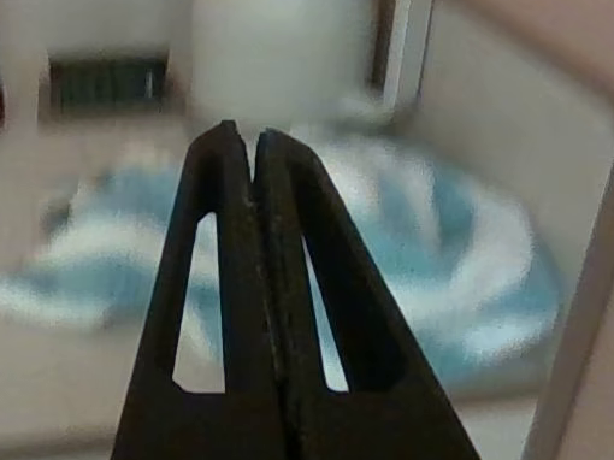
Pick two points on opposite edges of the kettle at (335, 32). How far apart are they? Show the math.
Physical size ~ 17.1 cm
Opposite edges: (193, 15), (425, 43)
Size in pixels = sqrt((425 - 193)**2 + (43 - 15)**2) = 234 px
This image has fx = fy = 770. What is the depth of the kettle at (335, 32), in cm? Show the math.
Distance from the camera = focal length * physical size / size in pixels = 770 * 17.1 / 234 = 56.3 cm
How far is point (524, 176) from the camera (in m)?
0.424
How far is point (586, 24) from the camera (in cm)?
39.3
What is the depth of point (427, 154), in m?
0.537
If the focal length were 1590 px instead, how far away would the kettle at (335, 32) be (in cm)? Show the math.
Distance from the camera = focal length * physical size / size in pixels = 1590 * 17.1 / 234 = 116.2 cm
